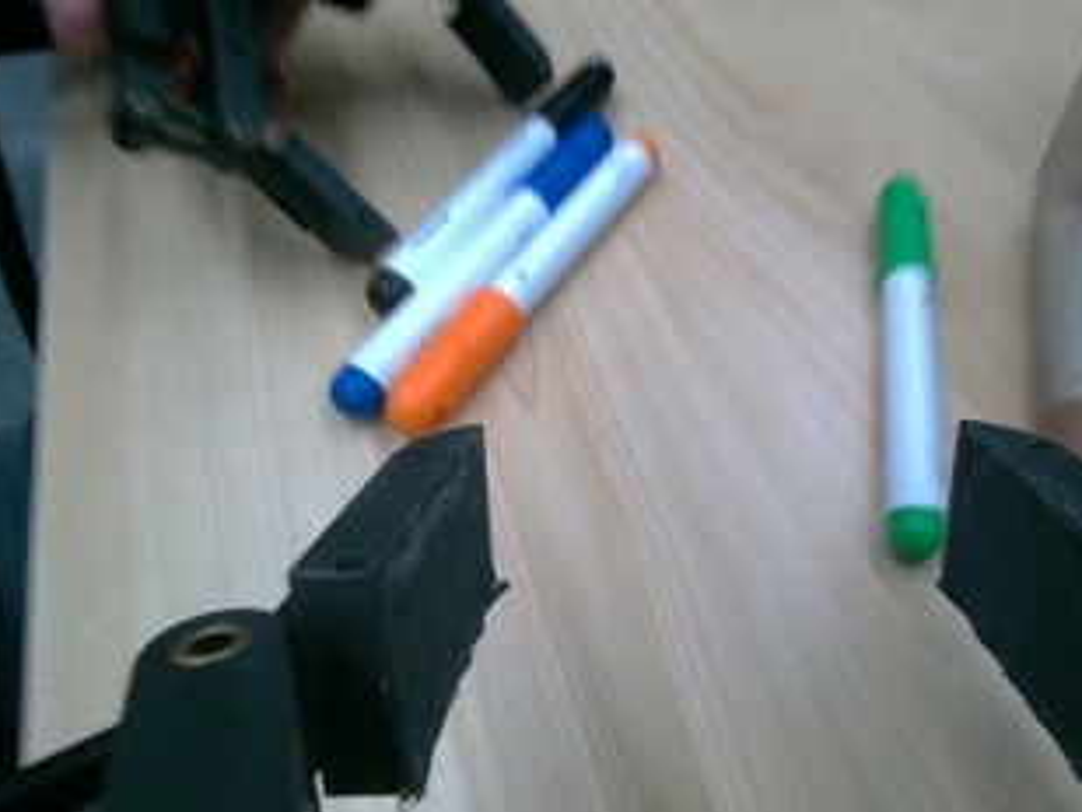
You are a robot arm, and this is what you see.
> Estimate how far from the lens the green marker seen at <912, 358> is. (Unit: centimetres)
20.8
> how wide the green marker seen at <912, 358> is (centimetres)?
1.5
